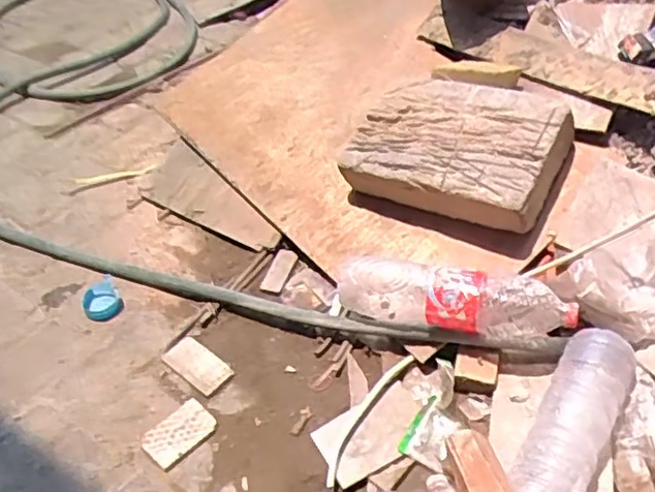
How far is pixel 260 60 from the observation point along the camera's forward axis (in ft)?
4.675

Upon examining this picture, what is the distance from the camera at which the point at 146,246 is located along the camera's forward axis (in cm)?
122.2

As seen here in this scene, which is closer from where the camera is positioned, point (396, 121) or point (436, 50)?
point (396, 121)

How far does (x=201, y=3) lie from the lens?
2048 millimetres

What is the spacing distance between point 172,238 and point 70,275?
0.604ft

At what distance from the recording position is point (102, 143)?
147.3 centimetres

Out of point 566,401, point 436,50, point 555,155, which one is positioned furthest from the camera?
point 436,50

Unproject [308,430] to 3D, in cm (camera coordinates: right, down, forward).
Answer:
(-2.6, 24.7, 91.1)

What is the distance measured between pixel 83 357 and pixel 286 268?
34.7cm

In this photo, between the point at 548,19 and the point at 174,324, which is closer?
the point at 174,324

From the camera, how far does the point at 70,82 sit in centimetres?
168.0

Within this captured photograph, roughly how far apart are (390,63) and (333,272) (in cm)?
43.9

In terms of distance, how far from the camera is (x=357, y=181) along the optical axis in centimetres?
109.7

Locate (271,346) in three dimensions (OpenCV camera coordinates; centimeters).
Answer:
(-8.5, 15.2, 102.6)

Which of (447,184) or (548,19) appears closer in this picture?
(447,184)

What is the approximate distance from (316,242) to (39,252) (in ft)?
1.671

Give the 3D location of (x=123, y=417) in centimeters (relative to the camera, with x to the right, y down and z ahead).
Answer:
(-28.4, 23.8, 94.6)

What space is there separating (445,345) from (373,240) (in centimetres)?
22.2

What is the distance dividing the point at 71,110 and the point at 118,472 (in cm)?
97.9

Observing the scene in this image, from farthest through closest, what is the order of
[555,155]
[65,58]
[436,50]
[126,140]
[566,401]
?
[65,58] > [126,140] > [436,50] > [555,155] > [566,401]

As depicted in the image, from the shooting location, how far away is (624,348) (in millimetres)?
861

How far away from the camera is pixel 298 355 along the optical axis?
3.316ft

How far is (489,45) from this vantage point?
1.194 meters
